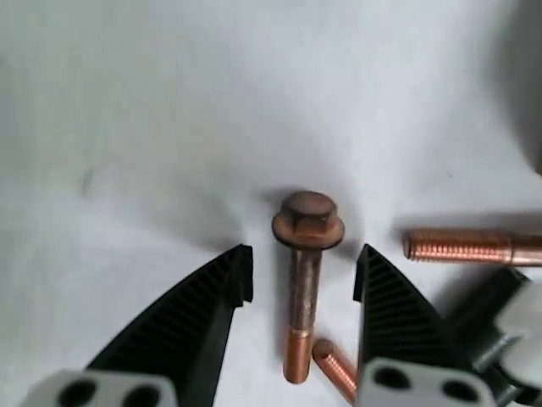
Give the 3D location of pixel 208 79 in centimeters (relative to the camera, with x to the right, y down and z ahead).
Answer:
(-1.7, -3.4, 10.6)

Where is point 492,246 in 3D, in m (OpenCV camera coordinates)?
(0.066, 0.013, 0.114)

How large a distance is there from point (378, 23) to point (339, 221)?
0.055 metres

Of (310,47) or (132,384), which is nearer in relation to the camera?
(132,384)

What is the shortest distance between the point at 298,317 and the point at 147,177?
6.7 cm

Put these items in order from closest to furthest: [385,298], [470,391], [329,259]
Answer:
[470,391]
[385,298]
[329,259]

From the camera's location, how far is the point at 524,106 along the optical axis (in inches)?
4.31

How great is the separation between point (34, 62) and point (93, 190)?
0.039 m

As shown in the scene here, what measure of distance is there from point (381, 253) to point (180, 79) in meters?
0.084

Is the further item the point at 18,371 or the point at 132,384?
the point at 18,371

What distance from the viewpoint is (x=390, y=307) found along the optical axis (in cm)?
9.8

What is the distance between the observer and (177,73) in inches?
4.15

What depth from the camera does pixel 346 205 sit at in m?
0.122

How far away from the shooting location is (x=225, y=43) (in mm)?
103

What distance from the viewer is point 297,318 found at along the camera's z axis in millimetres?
129

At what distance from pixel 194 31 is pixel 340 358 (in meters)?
0.119

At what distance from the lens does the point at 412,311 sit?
0.314 feet

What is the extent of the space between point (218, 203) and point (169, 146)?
0.075 feet

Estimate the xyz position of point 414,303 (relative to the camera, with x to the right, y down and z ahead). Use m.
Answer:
(0.037, 0.026, 0.098)

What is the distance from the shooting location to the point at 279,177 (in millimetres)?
118

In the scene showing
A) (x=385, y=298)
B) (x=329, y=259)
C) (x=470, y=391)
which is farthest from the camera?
(x=329, y=259)

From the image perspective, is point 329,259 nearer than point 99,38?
No

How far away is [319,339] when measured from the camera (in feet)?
0.469
